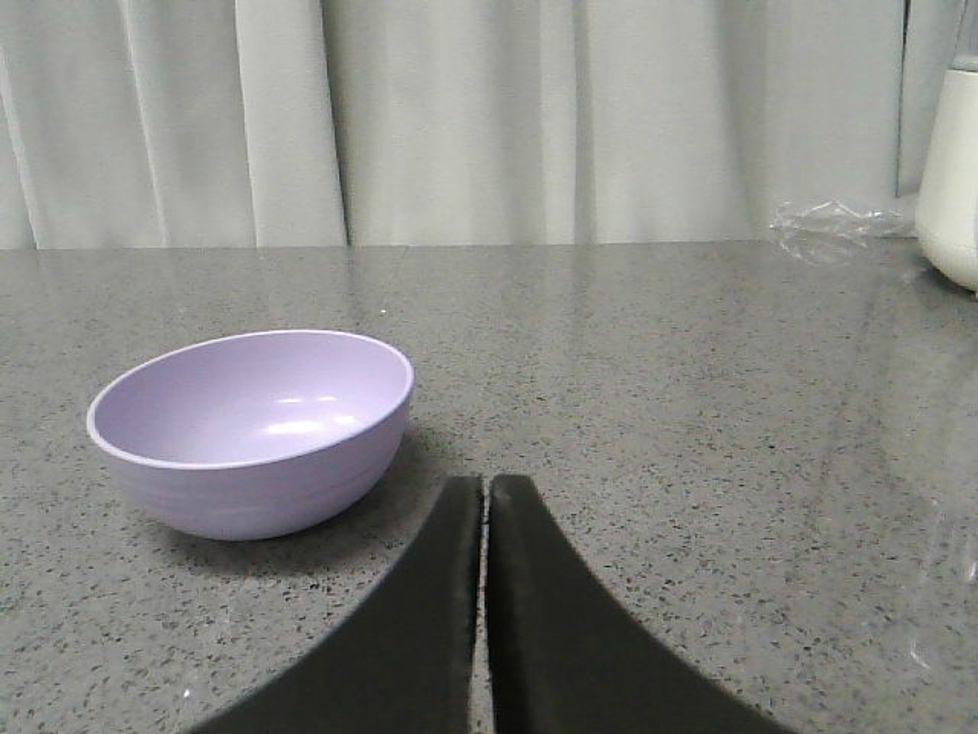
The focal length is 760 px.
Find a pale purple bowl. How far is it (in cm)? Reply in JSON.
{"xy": [246, 436], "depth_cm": 37.1}
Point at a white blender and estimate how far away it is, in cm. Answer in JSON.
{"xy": [949, 187], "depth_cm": 56.9}
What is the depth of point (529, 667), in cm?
6.9
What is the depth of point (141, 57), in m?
0.721
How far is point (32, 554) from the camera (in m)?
0.319
